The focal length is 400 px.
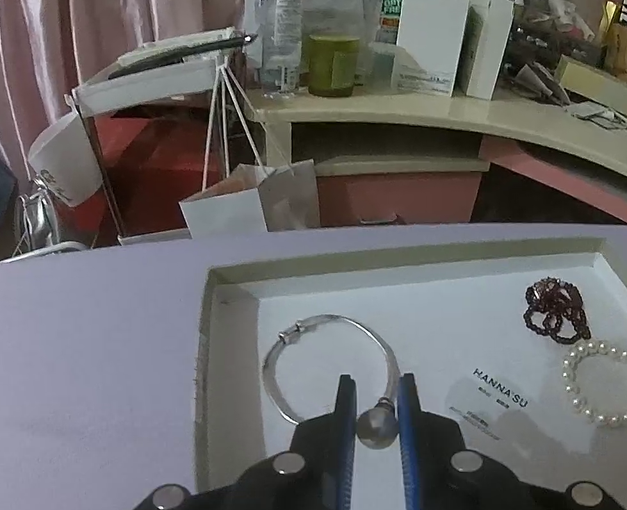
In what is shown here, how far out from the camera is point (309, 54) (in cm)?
54.2

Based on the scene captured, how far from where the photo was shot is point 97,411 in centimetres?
18.4

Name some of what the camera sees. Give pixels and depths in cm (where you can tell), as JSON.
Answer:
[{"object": "pearl bracelet", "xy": [605, 382]}, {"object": "dark red bead bracelet", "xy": [555, 309]}, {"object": "silver bangle", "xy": [309, 366]}, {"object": "lavender table", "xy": [26, 386]}, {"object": "white tray", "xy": [225, 290], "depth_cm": 23.2}, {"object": "small metal bead", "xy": [374, 427], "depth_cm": 10.8}]

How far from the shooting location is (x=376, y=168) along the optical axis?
609 mm

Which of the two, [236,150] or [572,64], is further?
[572,64]

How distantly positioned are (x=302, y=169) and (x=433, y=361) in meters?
0.403

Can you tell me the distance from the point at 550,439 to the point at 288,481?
16.7cm

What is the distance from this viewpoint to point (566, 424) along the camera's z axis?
0.164m

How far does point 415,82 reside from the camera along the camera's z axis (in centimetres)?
60.5

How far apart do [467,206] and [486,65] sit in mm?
270

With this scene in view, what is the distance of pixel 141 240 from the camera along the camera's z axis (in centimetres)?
58.3

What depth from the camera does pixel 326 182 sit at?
609 mm

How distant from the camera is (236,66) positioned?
483 mm

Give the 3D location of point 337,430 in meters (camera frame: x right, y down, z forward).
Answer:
(0.005, 0.040, 0.083)

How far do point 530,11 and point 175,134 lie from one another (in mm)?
790

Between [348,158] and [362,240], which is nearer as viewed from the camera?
[362,240]

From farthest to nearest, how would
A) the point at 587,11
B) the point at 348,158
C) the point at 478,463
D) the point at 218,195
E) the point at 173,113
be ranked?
the point at 587,11, the point at 173,113, the point at 348,158, the point at 218,195, the point at 478,463

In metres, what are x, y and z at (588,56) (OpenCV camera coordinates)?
(0.666, -0.534, 0.726)
